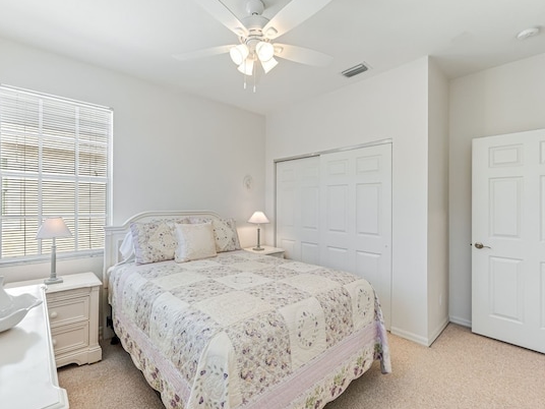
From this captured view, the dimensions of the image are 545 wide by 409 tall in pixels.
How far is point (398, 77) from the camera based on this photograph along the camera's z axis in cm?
298

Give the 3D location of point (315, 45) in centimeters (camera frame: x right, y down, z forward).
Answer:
(38, -143, 249)

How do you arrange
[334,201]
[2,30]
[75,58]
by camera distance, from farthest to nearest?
[334,201] > [75,58] > [2,30]

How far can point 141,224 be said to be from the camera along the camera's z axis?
106 inches

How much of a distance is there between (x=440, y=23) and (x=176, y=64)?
2358mm

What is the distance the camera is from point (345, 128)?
3.44 metres

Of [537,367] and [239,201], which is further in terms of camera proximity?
[239,201]

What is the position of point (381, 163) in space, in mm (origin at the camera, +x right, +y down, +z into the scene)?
(1192, -454, 3130)

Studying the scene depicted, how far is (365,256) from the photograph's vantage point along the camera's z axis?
3262mm

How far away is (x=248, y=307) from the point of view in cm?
156

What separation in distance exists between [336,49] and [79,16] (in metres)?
2.14

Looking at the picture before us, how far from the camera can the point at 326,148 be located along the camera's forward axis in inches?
143

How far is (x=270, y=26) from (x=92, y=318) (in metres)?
2.68

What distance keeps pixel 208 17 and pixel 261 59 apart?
56cm

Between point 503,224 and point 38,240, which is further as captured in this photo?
point 503,224

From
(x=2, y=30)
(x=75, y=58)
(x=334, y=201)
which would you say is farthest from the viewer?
(x=334, y=201)

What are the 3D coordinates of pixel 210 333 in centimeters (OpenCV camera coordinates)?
(-30, 63, 132)

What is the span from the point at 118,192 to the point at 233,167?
1637 millimetres

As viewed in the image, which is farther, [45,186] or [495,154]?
[495,154]

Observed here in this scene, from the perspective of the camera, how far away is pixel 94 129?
9.06ft

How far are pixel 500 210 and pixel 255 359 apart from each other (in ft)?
9.61

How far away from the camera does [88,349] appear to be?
7.32ft

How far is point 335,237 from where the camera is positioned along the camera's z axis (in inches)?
140
